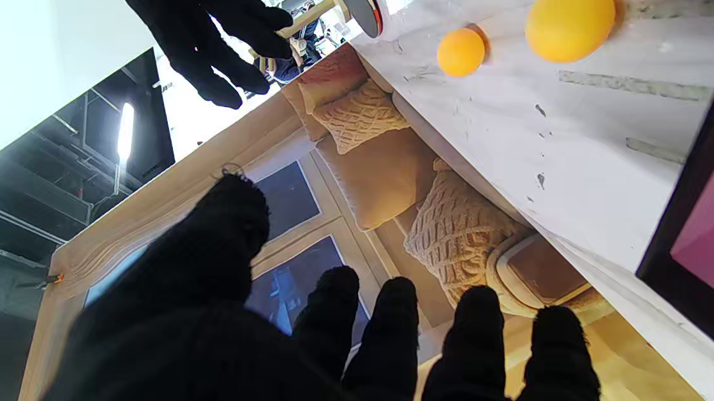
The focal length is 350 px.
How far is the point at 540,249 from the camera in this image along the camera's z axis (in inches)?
20.09

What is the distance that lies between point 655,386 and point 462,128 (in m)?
0.368

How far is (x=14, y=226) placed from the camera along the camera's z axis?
279.7 centimetres

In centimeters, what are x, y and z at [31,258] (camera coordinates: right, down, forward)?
(-280.4, 50.1, 296.4)

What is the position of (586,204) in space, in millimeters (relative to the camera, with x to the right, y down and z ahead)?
(199, 4, 300)

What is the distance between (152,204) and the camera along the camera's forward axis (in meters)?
1.008

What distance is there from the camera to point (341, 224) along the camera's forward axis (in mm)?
688

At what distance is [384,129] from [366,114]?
8.3cm

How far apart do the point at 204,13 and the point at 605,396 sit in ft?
1.830

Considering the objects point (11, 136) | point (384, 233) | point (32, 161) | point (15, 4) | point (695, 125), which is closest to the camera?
point (695, 125)

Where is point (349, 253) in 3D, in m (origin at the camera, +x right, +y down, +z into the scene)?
(-0.013, 0.097, 0.637)

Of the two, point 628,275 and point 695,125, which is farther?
point 628,275

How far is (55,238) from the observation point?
10.051 feet

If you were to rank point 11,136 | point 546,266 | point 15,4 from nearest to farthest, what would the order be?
point 546,266, point 15,4, point 11,136

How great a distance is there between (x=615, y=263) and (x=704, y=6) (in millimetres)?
243

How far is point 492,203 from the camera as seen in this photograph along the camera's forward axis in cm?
58.9

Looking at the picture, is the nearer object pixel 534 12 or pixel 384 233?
pixel 534 12

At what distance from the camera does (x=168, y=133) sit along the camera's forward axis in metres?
4.553

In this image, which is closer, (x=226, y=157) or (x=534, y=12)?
(x=534, y=12)

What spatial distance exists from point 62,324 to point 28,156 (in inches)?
126.84

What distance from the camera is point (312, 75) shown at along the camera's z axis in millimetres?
962

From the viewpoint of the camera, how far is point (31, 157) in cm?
316.4

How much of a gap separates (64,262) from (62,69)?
0.576 meters
